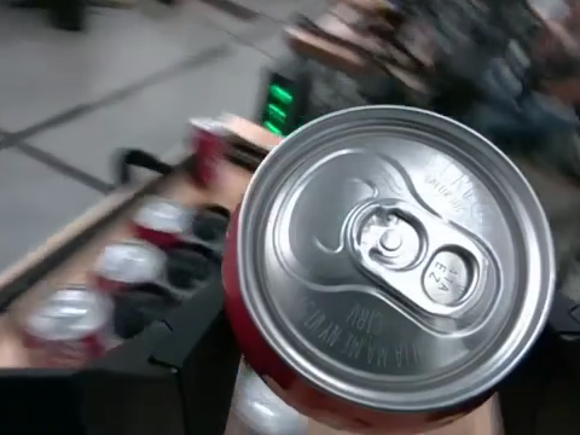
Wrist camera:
how long the red can @ (208, 128) is? Around 12.3 centimetres.
Is the red can @ (208, 128) small enough across to fit a 8.1 centimetres opening? (Y/N) Y.
Guess how far the silver-and-red beverage can @ (162, 221) is from the lens. Around 40.9 centimetres.
I want to know how far the red can @ (208, 128) is from the camera. Around 65.4 centimetres.
